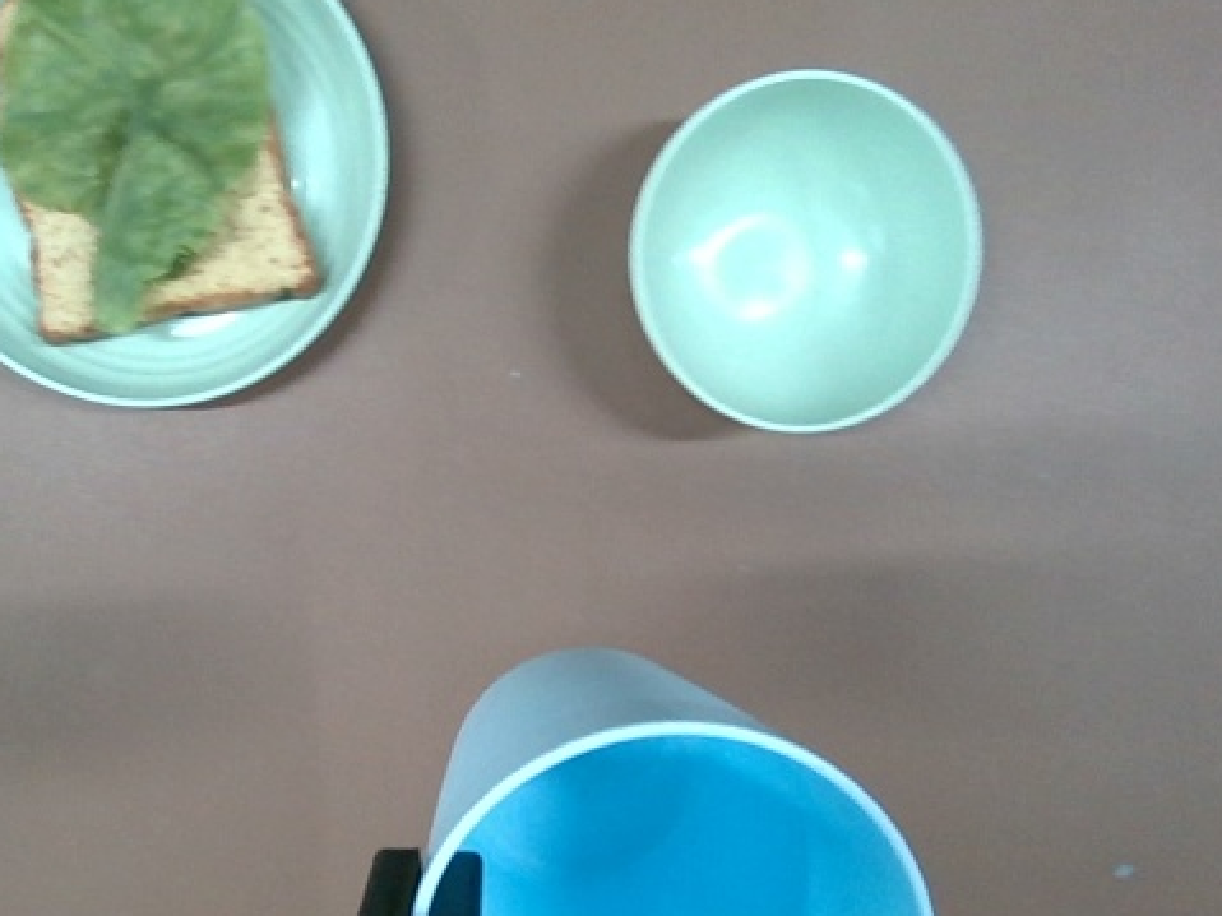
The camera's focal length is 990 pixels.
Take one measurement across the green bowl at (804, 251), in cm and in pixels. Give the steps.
Physical size ≈ 13.4 cm
Opposite edges: (806, 72), (806, 429)
Apparent size = 429 - 72 = 357 px
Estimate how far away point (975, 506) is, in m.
0.451
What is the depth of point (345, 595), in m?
0.445
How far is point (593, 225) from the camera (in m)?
0.425
